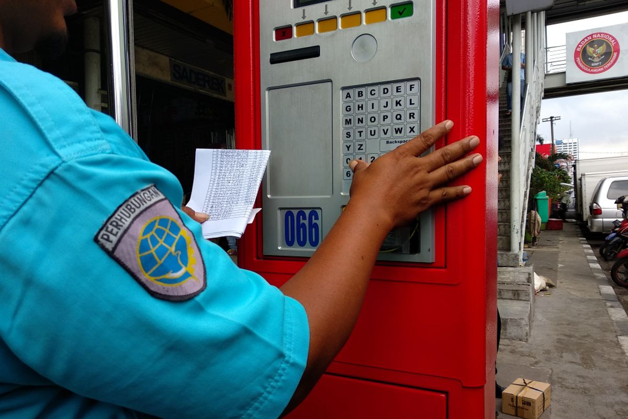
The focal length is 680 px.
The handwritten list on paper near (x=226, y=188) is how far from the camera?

Roughly 117.0 cm from the viewpoint.

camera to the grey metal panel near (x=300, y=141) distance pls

I'd say 123.5 cm.

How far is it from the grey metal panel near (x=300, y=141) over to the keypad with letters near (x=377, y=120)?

Around 15.1 cm.

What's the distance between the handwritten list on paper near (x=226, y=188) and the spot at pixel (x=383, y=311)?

I'd say 34.5 cm.

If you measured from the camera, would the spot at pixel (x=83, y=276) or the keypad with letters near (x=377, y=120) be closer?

Should be the spot at pixel (x=83, y=276).

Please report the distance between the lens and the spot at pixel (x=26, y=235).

Roughly 68.9 cm.

